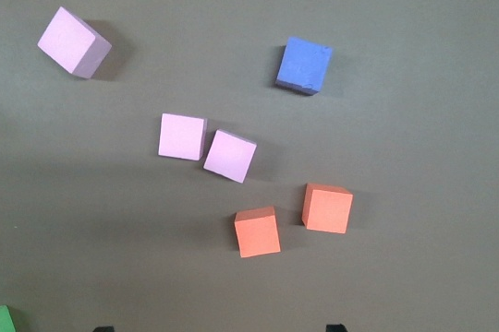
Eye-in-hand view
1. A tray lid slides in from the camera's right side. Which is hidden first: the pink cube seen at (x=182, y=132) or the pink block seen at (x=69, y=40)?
The pink cube
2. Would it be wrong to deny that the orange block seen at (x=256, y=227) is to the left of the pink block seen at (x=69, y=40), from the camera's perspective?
No
